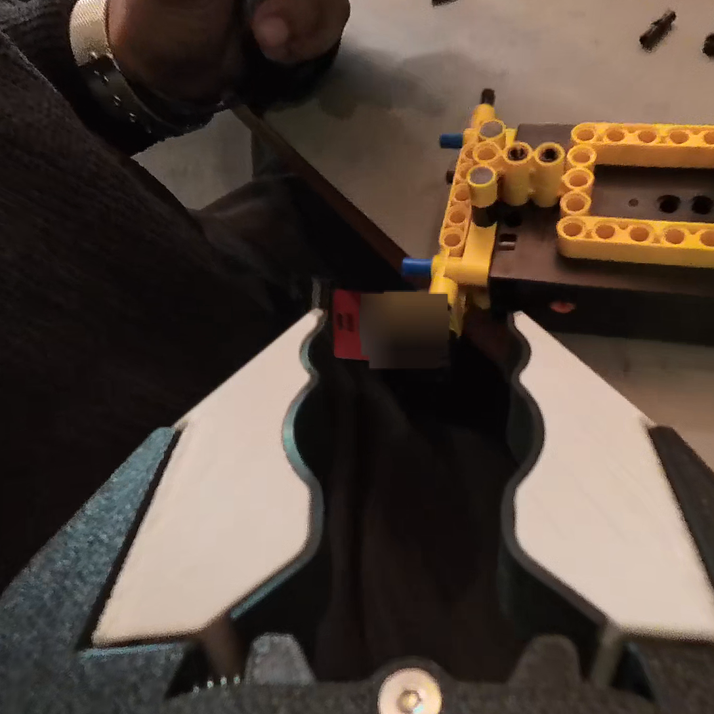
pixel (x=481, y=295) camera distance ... 6.0 inches.
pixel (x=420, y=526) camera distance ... 8.1 inches.
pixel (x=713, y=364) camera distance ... 5.4 inches.
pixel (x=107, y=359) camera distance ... 7.2 inches.
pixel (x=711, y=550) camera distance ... 2.6 inches.
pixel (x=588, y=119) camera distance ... 7.4 inches.
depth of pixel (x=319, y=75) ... 9.9 inches.
